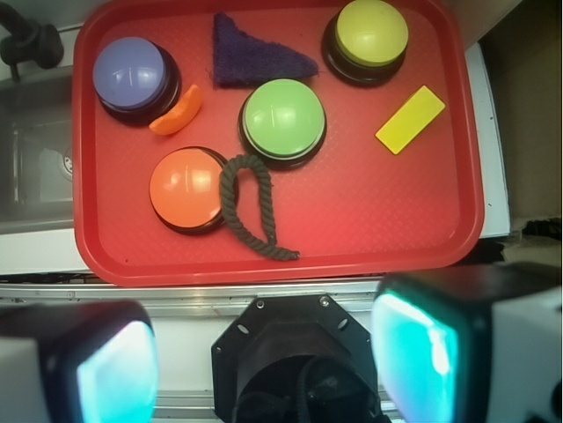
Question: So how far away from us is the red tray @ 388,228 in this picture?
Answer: 0.290 meters

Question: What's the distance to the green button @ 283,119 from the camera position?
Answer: 0.258 meters

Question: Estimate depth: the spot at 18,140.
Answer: 0.296 meters

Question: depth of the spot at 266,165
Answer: 0.282 meters

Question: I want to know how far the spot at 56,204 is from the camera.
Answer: 0.292 meters

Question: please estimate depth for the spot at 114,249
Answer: 0.288 meters

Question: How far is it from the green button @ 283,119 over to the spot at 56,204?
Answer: 0.249 meters

